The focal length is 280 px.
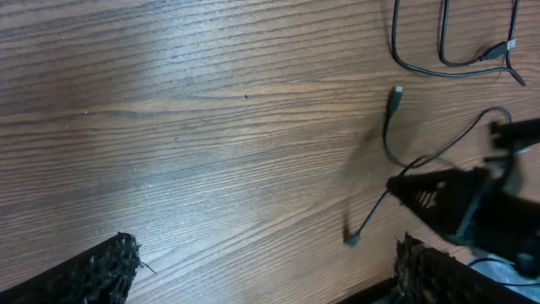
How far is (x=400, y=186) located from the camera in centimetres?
31.5

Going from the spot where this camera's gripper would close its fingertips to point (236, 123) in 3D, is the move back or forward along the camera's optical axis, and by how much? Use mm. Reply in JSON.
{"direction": "forward", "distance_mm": 194}

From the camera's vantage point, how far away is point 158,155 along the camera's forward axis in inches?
10.53

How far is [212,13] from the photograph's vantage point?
0.247 metres

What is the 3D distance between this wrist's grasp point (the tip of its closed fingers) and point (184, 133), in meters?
0.202

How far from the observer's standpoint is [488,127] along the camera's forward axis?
1.541 ft

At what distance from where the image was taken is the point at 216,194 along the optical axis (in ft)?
1.004

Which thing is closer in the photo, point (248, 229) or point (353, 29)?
point (353, 29)

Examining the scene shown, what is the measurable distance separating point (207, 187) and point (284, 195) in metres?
0.099

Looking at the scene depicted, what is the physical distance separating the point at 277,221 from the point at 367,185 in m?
0.145

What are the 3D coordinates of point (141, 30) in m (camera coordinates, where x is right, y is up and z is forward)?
(-0.109, 0.102, 0.230)

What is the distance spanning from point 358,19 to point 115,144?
285 millimetres

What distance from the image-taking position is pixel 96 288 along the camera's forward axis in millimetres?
76

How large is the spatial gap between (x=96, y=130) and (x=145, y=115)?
43 millimetres

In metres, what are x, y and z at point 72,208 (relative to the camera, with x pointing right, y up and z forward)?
(-0.184, -0.052, 0.251)

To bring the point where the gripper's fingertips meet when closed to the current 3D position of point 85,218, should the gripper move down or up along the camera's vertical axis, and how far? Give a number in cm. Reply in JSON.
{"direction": "down", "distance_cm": 2.9}

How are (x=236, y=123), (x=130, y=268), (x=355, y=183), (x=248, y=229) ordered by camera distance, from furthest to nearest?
(x=355, y=183) > (x=248, y=229) > (x=236, y=123) > (x=130, y=268)

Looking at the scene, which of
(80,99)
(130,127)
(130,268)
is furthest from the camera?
(130,127)

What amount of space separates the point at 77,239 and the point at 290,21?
0.984ft

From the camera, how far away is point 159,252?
0.301m

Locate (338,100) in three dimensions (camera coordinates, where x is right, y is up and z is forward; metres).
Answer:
(0.082, 0.063, 0.330)

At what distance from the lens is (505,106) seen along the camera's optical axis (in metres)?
0.471

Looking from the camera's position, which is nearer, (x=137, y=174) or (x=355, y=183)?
(x=137, y=174)

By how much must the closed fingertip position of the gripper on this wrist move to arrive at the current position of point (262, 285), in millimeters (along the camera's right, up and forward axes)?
(-10, -149, 282)

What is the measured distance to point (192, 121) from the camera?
0.887 feet

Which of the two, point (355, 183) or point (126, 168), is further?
point (355, 183)

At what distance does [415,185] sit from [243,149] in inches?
7.63
